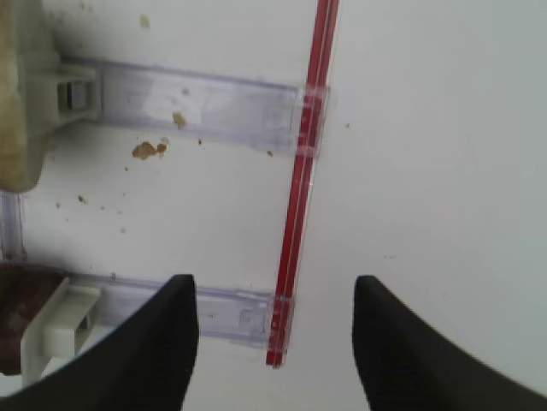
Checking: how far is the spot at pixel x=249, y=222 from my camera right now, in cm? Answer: Around 24.3 cm.
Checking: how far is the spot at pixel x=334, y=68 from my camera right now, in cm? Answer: Around 21.5 cm.
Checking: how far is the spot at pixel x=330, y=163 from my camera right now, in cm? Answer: Around 23.1 cm.
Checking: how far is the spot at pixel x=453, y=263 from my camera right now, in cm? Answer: Around 24.9 cm.
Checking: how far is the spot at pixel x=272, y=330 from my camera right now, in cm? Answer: Around 26.6 cm.
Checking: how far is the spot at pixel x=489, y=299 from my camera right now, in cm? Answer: Around 25.6 cm.
